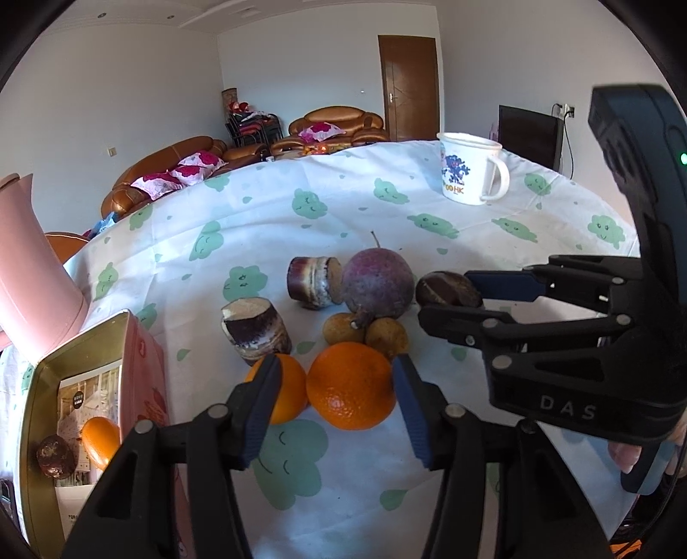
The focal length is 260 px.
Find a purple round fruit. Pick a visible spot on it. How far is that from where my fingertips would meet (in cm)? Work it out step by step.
Where the fingertips would meet: at (335, 362), depth ≈ 13.1 cm
Purple round fruit: at (378, 282), depth ≈ 15.5 cm
Forward = object depth - fingertip depth = 15.5 - 13.1 = 2.4 cm
Right of the fingertips ≈ 2.5 cm
Down from the fingertips ≈ -4.2 cm
Straight-line distance = √(forward² + right² + down²) = √(2.4² + 2.5² + (-4.2)²) = 5.4 cm
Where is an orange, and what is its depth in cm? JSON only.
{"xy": [349, 385], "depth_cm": 11.1}
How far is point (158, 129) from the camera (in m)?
2.129
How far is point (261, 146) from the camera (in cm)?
298.2
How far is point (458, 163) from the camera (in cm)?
29.8
